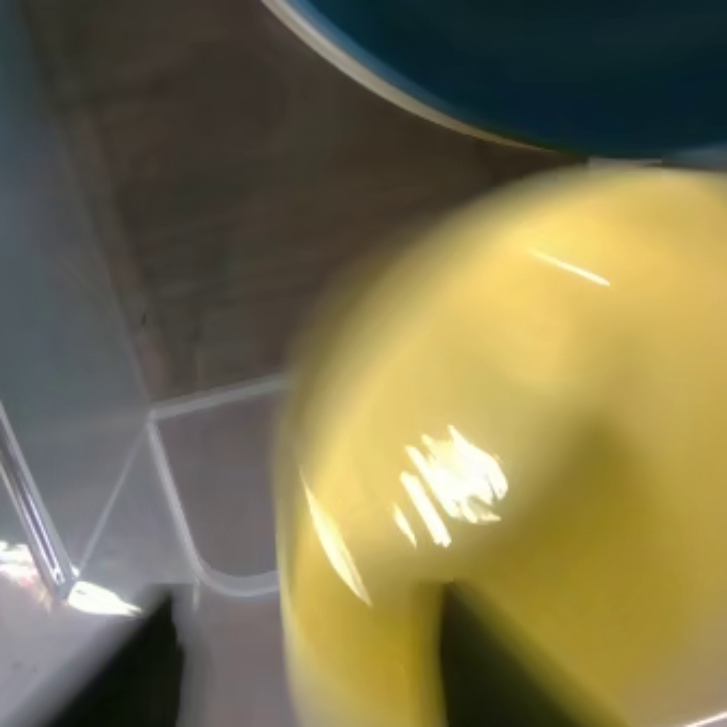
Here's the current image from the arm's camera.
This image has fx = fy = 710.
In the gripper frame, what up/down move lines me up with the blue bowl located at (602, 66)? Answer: up 2.5 inches
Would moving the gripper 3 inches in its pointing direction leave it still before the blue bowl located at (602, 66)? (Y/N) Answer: Y
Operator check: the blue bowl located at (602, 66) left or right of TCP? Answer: right
